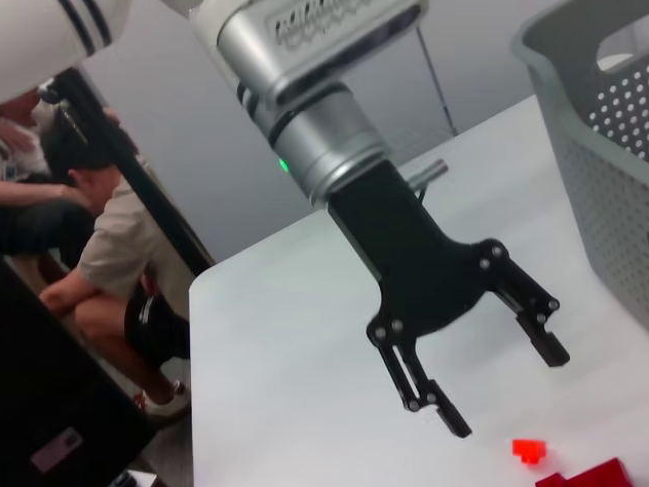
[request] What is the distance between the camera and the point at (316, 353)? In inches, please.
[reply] 21.7
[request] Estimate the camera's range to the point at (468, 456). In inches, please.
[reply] 15.8
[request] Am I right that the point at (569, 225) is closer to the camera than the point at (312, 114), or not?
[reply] no
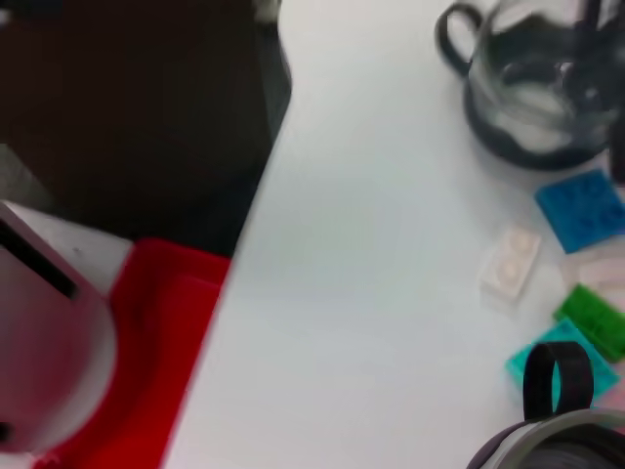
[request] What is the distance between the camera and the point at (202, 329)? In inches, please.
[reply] 29.5
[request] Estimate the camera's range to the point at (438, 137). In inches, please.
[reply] 11.7
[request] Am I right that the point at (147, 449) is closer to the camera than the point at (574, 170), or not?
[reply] no
